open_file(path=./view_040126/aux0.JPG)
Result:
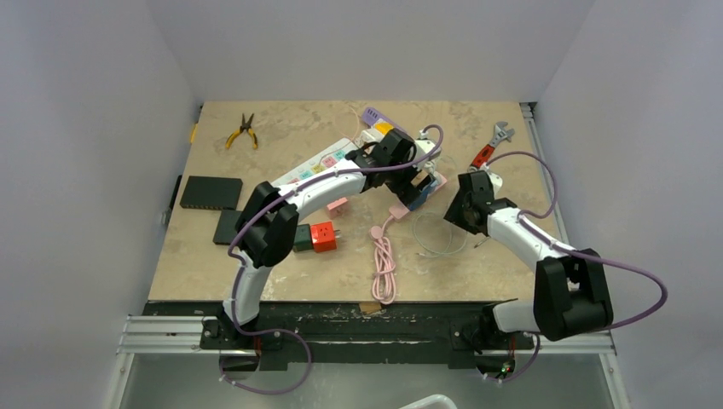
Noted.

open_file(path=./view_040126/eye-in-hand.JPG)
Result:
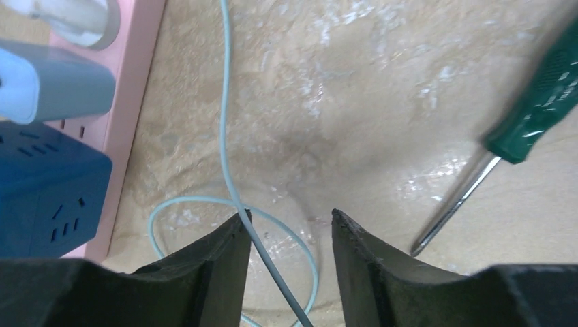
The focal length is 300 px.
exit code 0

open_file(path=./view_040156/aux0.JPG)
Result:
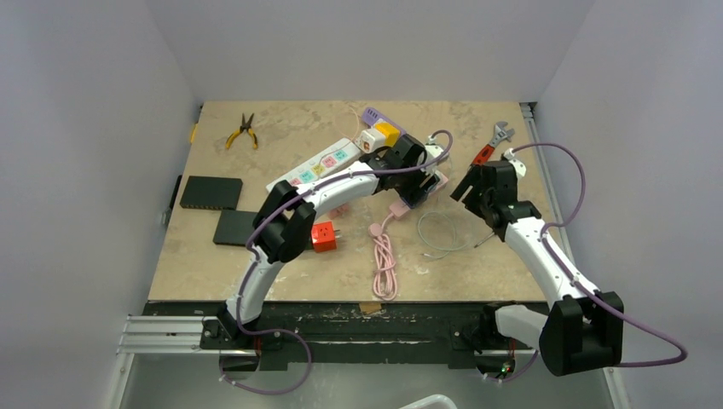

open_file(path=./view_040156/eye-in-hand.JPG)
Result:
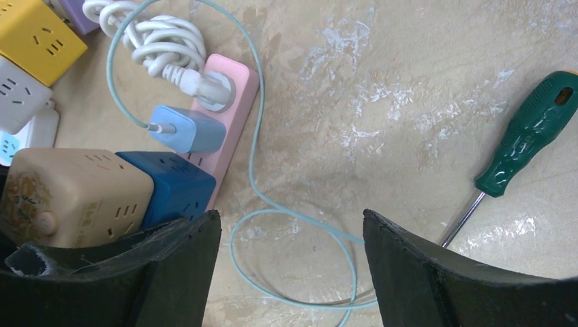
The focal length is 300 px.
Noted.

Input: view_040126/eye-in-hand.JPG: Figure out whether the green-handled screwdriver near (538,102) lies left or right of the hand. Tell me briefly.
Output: Right, no doubt.
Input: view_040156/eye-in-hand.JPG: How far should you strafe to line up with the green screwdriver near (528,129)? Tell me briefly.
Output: Best guess: 5.9 inches right.
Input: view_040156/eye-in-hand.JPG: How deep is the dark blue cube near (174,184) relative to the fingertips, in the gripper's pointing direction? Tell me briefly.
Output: It's 2.1 inches.
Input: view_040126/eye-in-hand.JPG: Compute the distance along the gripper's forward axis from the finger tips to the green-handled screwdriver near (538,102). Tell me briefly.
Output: Around 1.2 inches forward.
